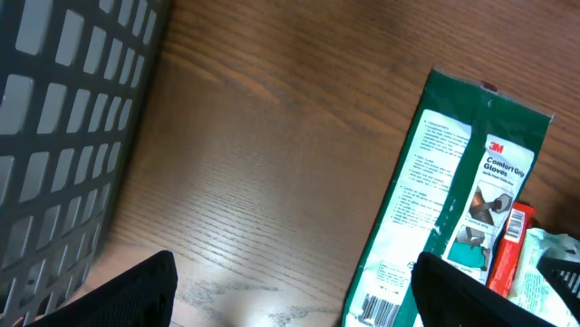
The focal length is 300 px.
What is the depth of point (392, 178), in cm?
30.1
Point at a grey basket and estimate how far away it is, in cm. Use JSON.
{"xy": [79, 44], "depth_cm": 15.2}
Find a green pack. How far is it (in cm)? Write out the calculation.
Position in the image: (472, 145)
Edge pixels: (385, 195), (497, 237)
Span in the image = sqrt((497 - 385)^2 + (237 - 195)^2) = 120 px
Physical span: about 12.1 cm
Distance = focal length * physical span / span in the image = 300 * 12.1 / 120 = 30.2 cm
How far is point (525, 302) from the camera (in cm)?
29.7
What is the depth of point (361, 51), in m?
0.29
